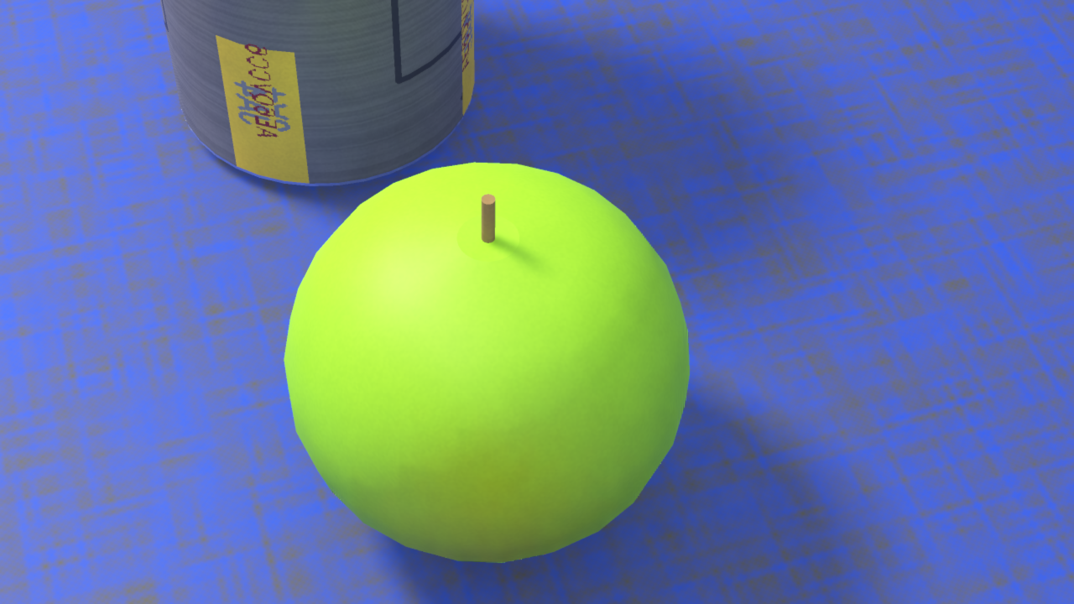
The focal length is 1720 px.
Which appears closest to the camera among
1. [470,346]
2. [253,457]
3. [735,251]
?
[470,346]

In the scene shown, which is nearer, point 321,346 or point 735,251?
point 321,346

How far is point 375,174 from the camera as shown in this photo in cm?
40.9

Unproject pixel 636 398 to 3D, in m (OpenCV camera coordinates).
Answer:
(0.018, 0.017, 0.309)

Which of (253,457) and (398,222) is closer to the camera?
(398,222)

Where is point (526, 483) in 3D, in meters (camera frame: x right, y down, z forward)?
(-0.002, 0.032, 0.304)

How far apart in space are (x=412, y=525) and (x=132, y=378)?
0.09m

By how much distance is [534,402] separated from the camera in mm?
299

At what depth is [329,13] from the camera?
14.48 inches

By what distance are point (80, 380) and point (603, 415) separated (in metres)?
0.13

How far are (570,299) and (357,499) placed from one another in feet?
0.18

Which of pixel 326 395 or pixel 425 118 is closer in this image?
pixel 326 395

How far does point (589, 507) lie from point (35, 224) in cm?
16.6

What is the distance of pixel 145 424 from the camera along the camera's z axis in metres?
0.37

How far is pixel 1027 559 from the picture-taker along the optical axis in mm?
352

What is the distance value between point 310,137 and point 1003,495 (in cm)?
17.3

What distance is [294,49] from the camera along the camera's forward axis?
37.5 centimetres

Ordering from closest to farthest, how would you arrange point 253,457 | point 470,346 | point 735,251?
1. point 470,346
2. point 253,457
3. point 735,251

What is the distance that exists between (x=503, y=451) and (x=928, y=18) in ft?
0.72

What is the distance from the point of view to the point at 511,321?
299mm

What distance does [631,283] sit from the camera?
0.31 meters

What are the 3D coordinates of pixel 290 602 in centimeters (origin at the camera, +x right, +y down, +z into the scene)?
(-4.9, 6.0, 34.2)

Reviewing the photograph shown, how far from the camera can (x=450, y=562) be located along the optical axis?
34.8cm
